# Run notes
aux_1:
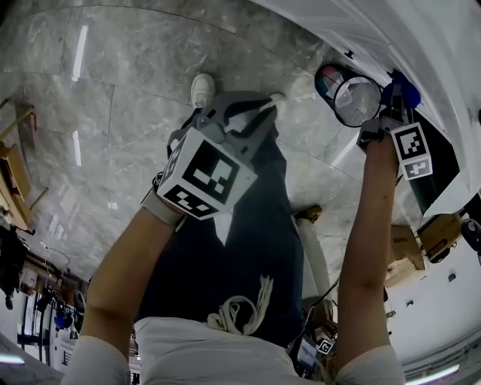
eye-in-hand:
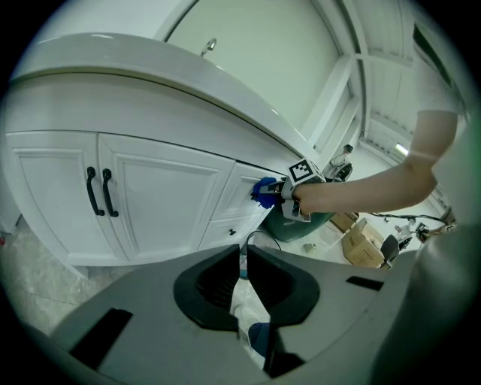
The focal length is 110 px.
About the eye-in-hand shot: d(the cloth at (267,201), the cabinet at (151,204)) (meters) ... 0.326
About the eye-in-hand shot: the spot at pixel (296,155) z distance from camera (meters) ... 0.388
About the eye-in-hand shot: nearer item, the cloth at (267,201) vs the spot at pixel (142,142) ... spot at pixel (142,142)
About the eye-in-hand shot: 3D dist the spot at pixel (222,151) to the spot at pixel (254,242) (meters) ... 0.633
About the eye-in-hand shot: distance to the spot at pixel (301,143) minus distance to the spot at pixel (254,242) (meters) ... -0.398
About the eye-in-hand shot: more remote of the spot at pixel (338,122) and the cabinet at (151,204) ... spot at pixel (338,122)
